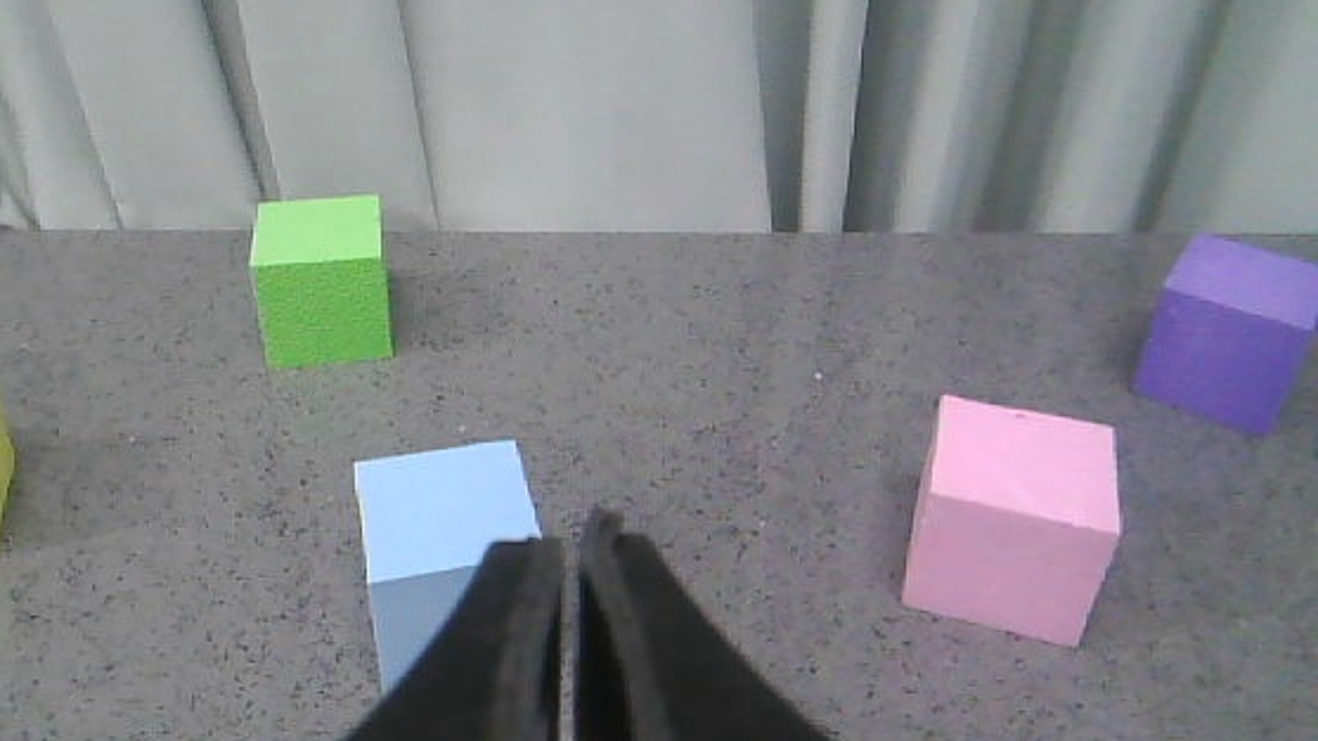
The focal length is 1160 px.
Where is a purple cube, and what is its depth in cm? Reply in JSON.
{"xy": [1236, 313], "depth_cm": 50.4}
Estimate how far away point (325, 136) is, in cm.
63.9
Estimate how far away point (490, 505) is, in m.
0.41
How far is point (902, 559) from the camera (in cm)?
46.4
